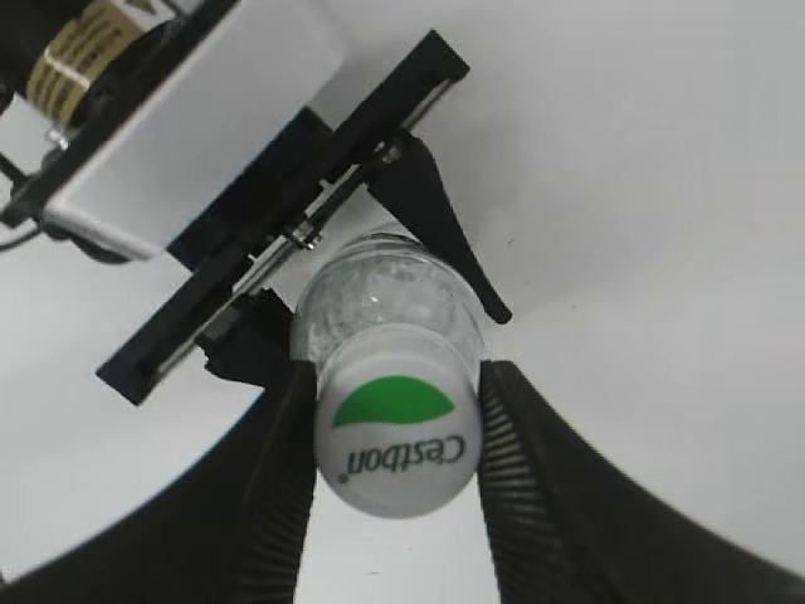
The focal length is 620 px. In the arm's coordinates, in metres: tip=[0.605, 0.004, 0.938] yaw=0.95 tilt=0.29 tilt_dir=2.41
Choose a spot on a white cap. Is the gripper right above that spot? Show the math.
White cap: pixel (396, 434)
Spot straight below the gripper: (399, 408)
Error right in the picture ≈ -0.001 m
Error up in the picture ≈ 0.001 m
Picture right, in the arm's axes = (cos(yaw), sin(yaw)) = (cos(0.95), sin(0.95)) = (0.582, 0.813)
Picture up, in the arm's axes = (-sin(yaw), cos(yaw)) = (-0.813, 0.582)
Move = error right × picture right + error up × picture up = -0.001 × (0.582, 0.813) + 0.001 × (-0.813, 0.582) = (-0.001, 0.000) m
New position = tip + move = (0.605, 0.004) + (-0.001, 0.000) = (0.604, 0.004) m
Distance to move = √((-0.001)² + 0.000²) = 0.001 m
Lined up (within 0.02 m)? 0.001 < 0.02, so yes
